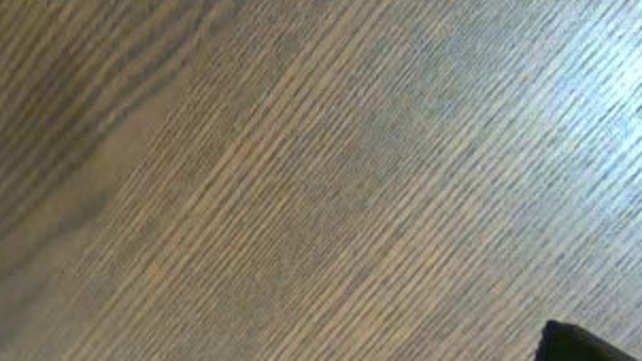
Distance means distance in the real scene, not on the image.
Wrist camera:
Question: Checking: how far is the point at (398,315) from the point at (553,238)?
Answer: 49 millimetres

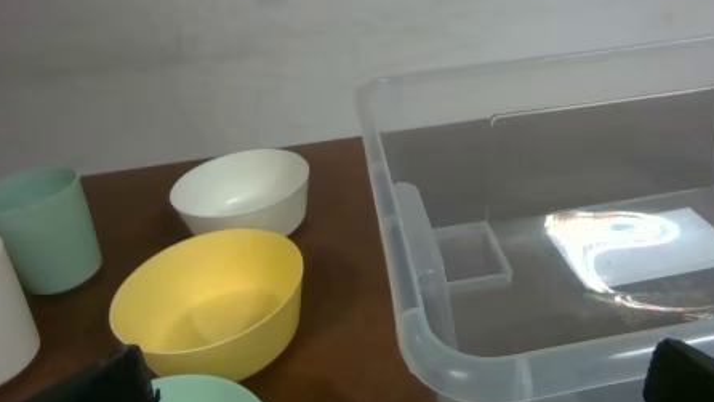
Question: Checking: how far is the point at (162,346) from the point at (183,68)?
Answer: 348 millimetres

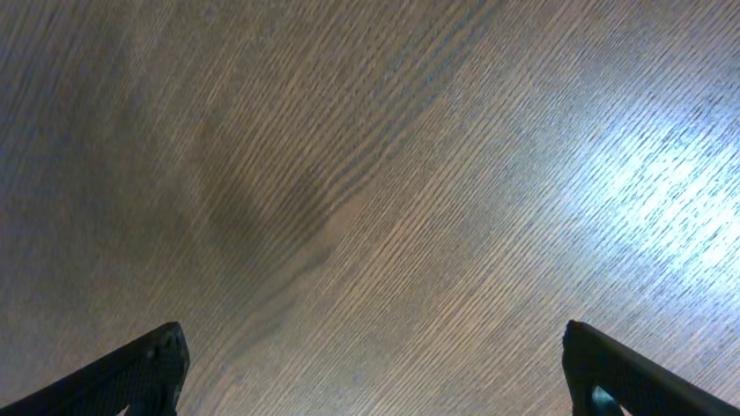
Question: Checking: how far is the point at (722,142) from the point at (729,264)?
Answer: 63 millimetres

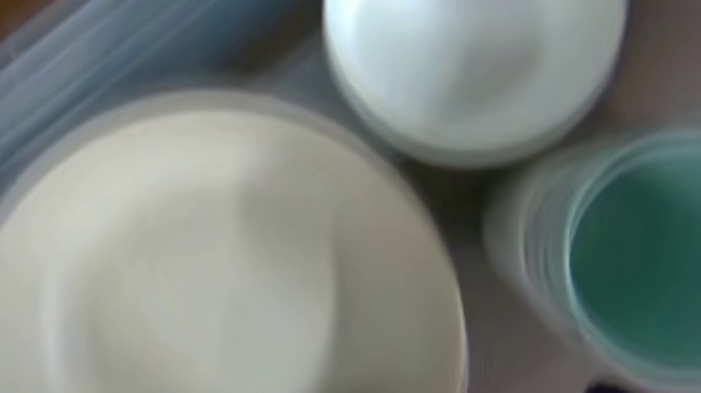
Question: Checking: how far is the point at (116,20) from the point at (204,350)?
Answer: 169 millimetres

